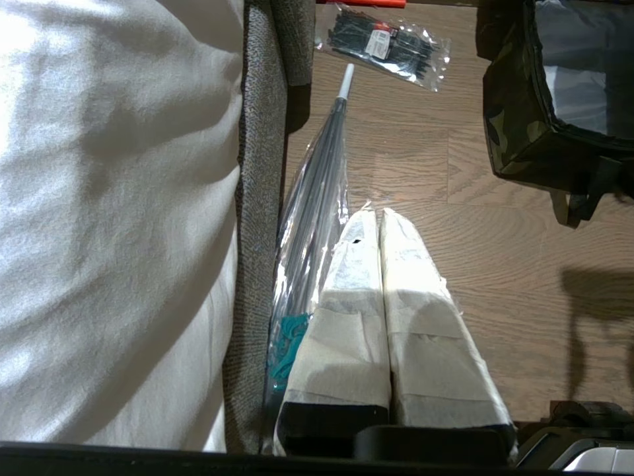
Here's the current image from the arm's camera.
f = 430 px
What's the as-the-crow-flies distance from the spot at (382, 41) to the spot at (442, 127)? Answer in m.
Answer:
0.185
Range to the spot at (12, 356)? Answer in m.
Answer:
0.133
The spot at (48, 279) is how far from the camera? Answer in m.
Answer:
0.144
